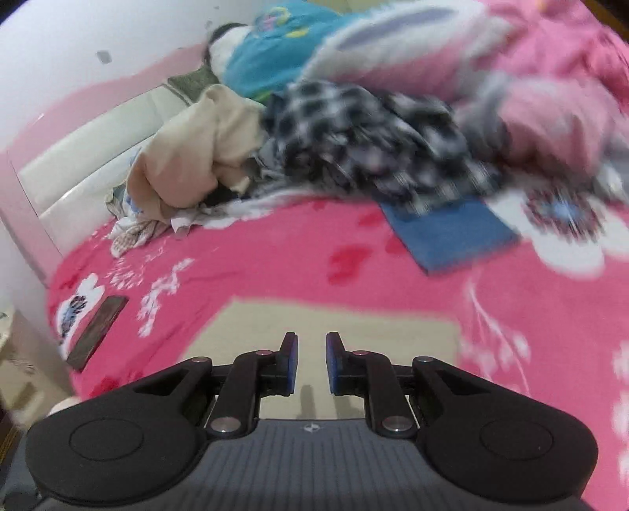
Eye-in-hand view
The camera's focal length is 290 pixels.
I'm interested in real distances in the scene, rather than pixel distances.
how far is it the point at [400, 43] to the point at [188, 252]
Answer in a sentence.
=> The distance separating the point at [400, 43] and the point at [188, 252] is roughly 21in.
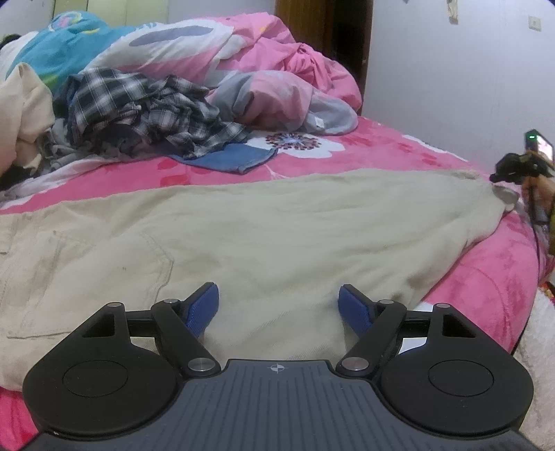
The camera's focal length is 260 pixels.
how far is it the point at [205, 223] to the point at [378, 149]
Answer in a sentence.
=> The distance separating the point at [205, 223] and the point at [378, 149] is roughly 21in.
